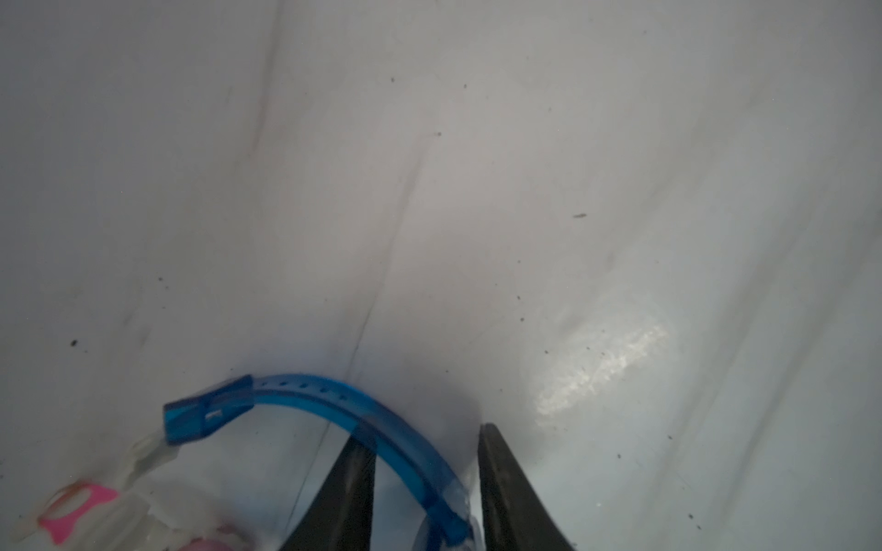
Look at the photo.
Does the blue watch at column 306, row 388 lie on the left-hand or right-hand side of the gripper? Left, I think.
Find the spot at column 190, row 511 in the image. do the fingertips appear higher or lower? In the image, the fingertips appear higher than the spot at column 190, row 511.
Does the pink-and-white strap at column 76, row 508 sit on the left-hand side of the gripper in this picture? yep
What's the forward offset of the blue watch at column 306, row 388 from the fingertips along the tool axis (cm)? I'd say 0.6 centimeters.
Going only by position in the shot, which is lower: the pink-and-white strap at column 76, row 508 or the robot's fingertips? In the shot, the pink-and-white strap at column 76, row 508 appears lower than the robot's fingertips.
